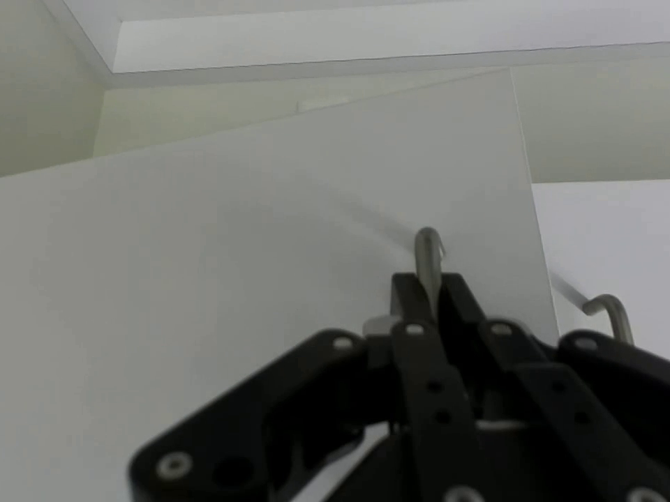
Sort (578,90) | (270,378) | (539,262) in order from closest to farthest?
(270,378), (539,262), (578,90)

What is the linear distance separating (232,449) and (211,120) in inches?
28.36

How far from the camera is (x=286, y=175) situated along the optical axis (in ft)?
0.658

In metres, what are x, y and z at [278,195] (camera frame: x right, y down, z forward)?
(-0.022, -0.022, 0.199)

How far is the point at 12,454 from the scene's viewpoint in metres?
0.205

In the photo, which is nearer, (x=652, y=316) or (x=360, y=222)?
(x=360, y=222)

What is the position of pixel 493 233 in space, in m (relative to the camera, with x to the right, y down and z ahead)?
(0.055, -0.006, 0.177)

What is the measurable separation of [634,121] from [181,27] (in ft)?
2.209

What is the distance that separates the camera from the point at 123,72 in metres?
0.756

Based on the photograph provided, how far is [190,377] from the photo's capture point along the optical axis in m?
0.194

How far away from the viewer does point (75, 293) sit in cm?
21.1

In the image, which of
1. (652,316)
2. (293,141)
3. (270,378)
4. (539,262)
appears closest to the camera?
(270,378)

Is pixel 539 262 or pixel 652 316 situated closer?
pixel 539 262

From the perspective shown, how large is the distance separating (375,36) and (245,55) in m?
0.195

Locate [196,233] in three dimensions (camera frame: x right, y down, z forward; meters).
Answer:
(-0.055, -0.007, 0.204)

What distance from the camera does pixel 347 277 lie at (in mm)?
186

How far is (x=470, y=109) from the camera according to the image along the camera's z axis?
191 millimetres

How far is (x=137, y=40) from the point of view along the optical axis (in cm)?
77.5

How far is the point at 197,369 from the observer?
19.4cm

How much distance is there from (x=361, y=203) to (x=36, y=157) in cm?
55.8

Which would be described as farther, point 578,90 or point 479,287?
point 578,90

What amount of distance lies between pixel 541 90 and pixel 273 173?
0.658m

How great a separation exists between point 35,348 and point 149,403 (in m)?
0.058
